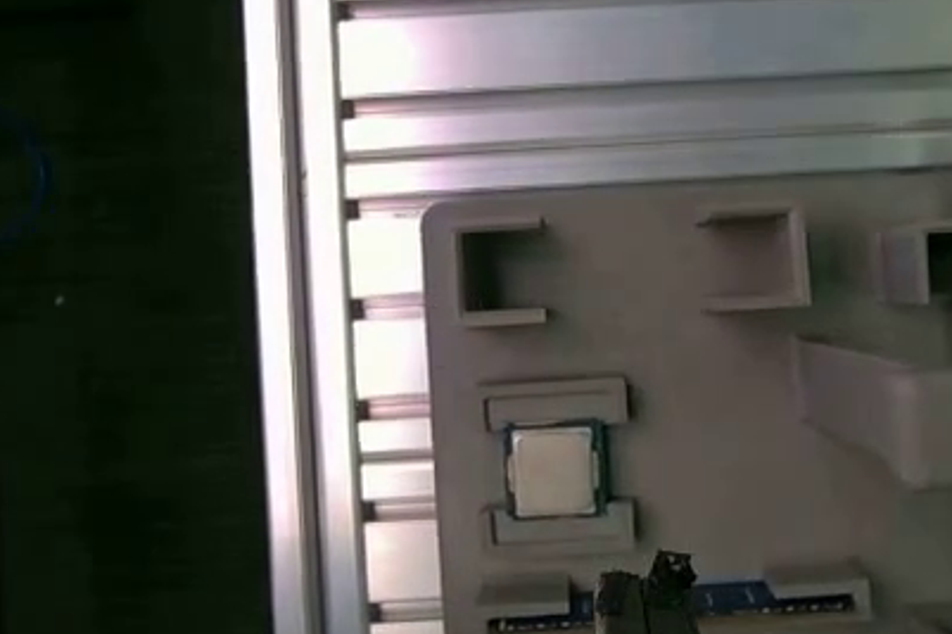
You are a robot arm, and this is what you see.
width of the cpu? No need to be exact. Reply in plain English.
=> Somewhere near 4 centimetres.
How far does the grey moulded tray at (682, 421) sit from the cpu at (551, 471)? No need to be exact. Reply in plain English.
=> I get 6 centimetres.
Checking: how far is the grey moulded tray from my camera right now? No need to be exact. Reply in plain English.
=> About 37 centimetres.
